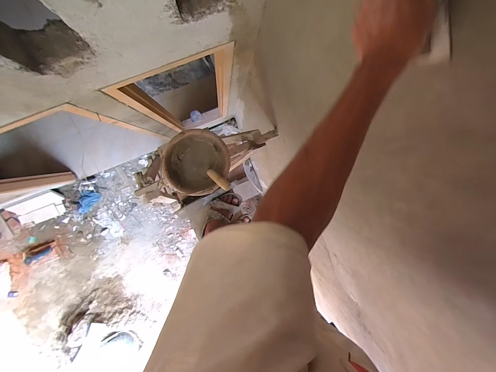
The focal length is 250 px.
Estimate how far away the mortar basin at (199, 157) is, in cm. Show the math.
Edges: (161, 163), (230, 163)
Physical size ~ 27.5 cm
Apparent size = 230 - 161 = 69 px
Distance = focal length * physical size / apparent size = 250 * 27.5 / 69 = 99.6 cm
